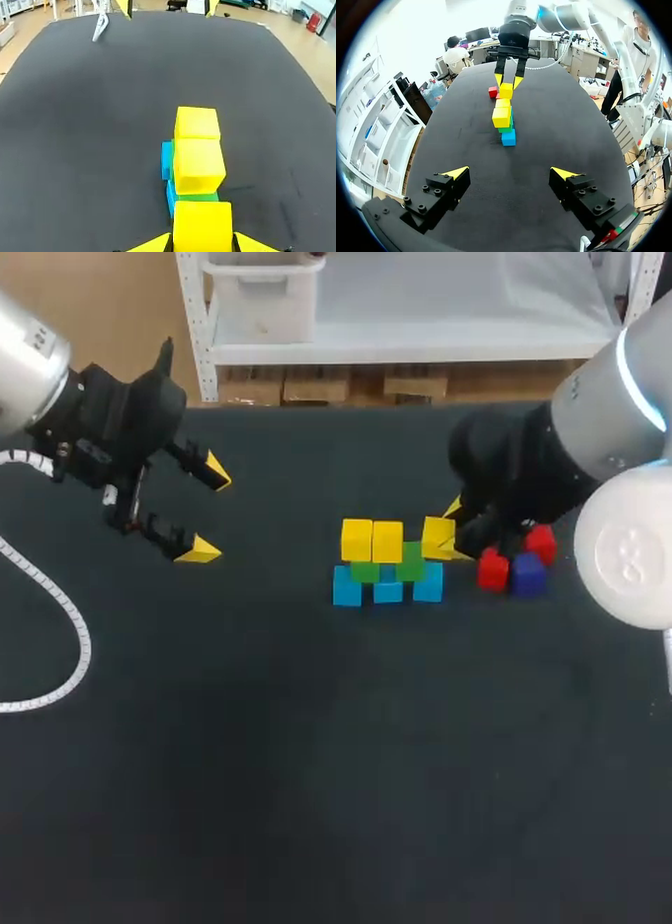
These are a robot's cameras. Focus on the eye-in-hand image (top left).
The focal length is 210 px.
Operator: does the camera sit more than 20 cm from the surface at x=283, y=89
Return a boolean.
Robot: true
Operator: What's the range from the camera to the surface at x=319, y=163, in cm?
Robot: The camera is separated from the surface at x=319, y=163 by 24.3 cm.
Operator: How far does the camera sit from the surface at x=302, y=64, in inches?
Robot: The surface at x=302, y=64 is at a depth of 85.4 in.
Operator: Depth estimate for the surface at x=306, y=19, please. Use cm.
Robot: The depth of the surface at x=306, y=19 is 352.2 cm.
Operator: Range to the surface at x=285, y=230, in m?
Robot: From where the picture was taken, the surface at x=285, y=230 is about 0.181 m away.
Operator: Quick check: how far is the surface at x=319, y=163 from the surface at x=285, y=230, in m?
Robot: Measured in 3D, the distance from the surface at x=319, y=163 to the surface at x=285, y=230 is 0.130 m.
